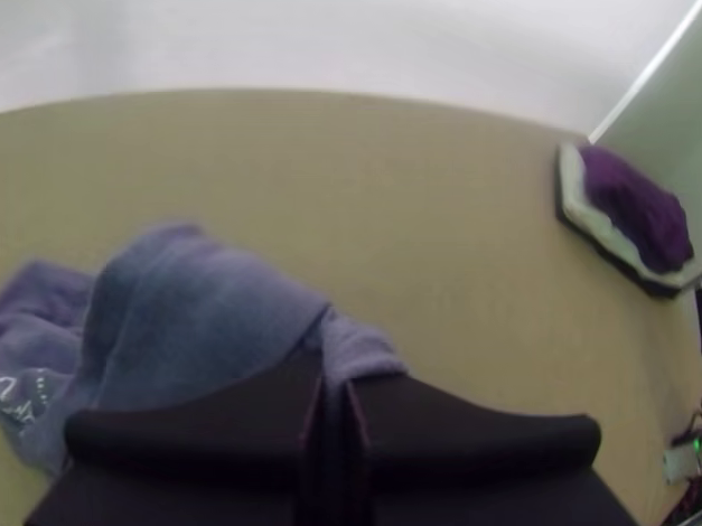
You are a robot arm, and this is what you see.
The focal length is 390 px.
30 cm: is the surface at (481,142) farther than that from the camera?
yes
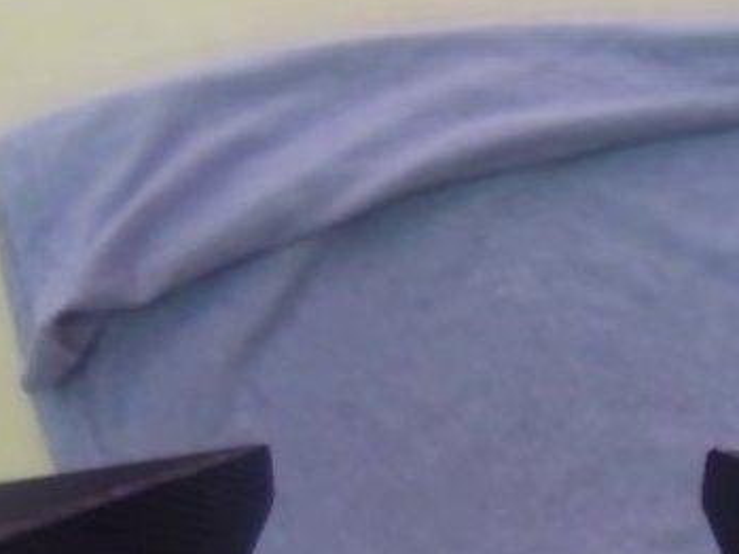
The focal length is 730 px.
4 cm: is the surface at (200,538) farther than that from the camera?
yes
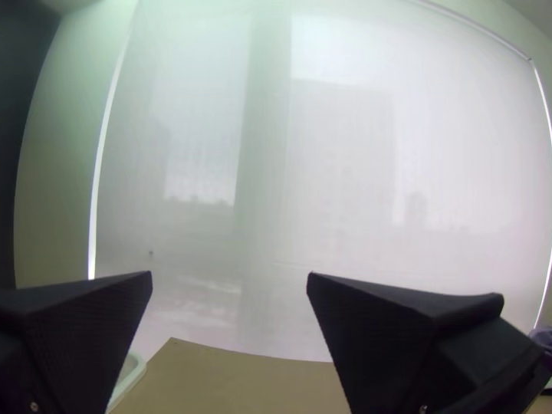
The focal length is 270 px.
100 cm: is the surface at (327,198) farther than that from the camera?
no
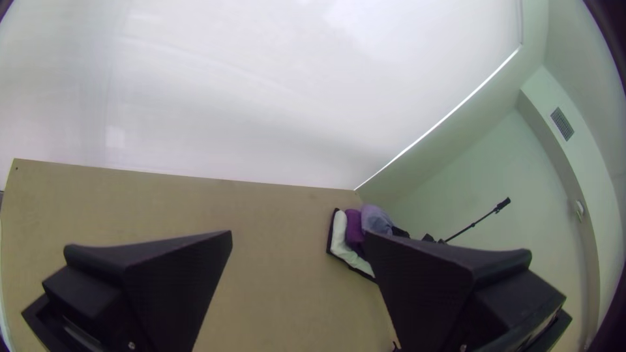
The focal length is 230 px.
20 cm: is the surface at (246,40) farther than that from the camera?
yes
